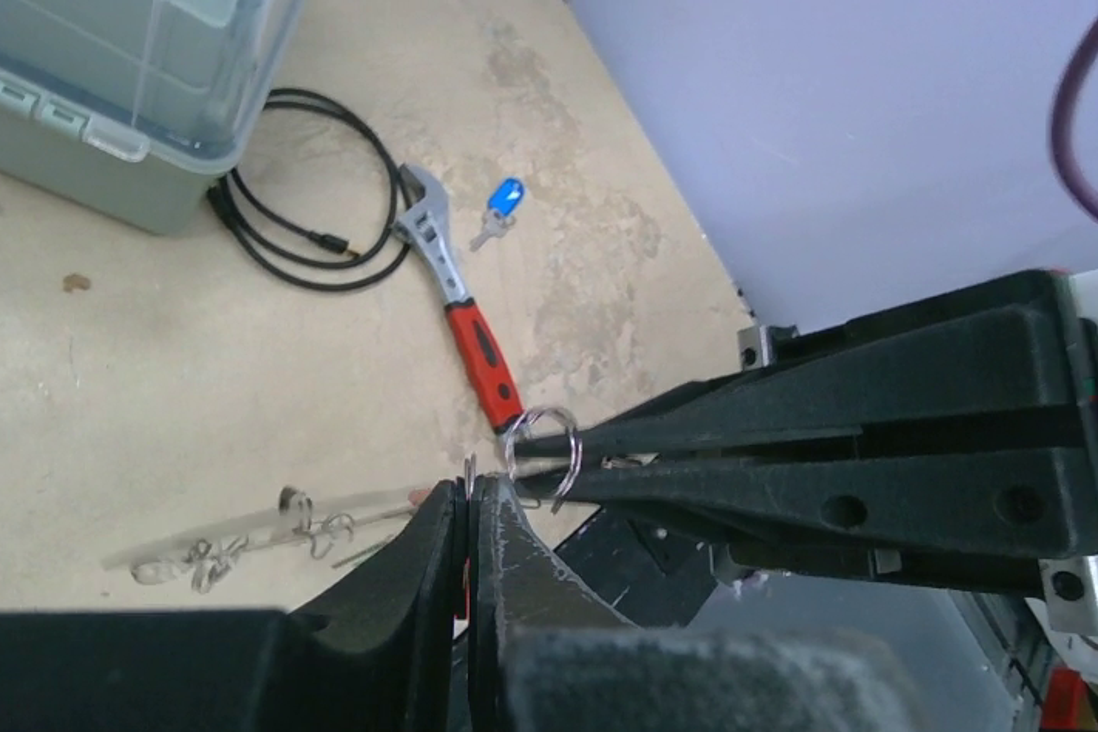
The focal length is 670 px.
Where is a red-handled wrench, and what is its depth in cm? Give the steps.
Location: (422, 224)
Opposite edges: (405, 166), (500, 432)
Size in pixels = √((500 − 405)² + (432 − 166)²) = 282 px
Actual size ≈ 23.0 cm
Distance from the camera = focal length × actual size / size in pixels = 670 × 23.0 / 282 = 54.6 cm
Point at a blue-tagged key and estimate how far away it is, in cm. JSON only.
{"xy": [508, 193], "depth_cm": 61.0}
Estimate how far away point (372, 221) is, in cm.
52.4
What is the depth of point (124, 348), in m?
0.396
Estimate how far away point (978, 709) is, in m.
0.776
